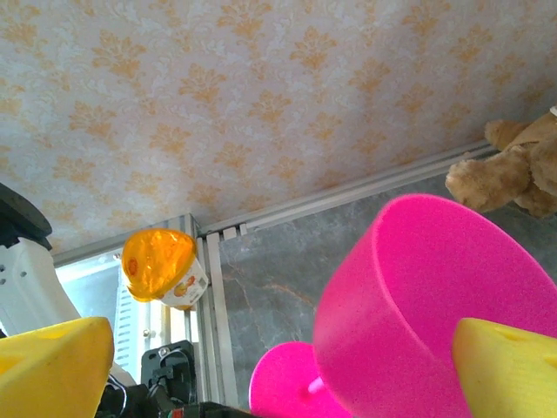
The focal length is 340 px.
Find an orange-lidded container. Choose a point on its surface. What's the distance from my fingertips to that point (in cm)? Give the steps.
Where the fingertips would meet: at (283, 334), depth ≈ 9.3 cm
Orange-lidded container: at (162, 266), depth ≈ 41.3 cm
Ahead = object depth - fingertip depth = 41.3 - 9.3 = 32.0 cm
Right of the fingertips ≈ -14.6 cm
Down from the fingertips ≈ 3.8 cm
Total distance = √(ahead² + right² + down²) = √(32.0² + (-14.6)² + 3.8²) = 35.4 cm
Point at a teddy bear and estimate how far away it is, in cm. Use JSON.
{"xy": [513, 170], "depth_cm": 41.4}
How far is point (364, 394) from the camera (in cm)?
11.8
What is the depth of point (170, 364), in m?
0.429
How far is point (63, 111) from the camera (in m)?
0.397
